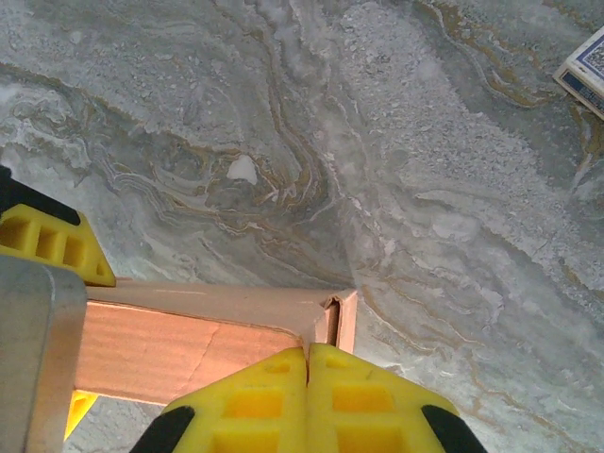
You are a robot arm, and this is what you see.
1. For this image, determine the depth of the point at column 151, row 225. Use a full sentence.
The point at column 151, row 225 is at a depth of 255 mm.
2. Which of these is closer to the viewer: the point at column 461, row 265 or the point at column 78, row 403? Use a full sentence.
Comparing the point at column 461, row 265 with the point at column 78, row 403, the nearer to the camera is the point at column 78, row 403.
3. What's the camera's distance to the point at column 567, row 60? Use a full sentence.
Seen from the camera, the point at column 567, row 60 lies at a depth of 181 mm.
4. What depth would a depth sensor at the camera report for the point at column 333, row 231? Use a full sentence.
The z-distance from the camera to the point at column 333, row 231 is 223 mm.
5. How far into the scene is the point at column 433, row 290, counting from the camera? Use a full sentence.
Looking through the camera, the point at column 433, row 290 is about 206 mm away.
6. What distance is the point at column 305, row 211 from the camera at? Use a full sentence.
The camera is separated from the point at column 305, row 211 by 228 mm.
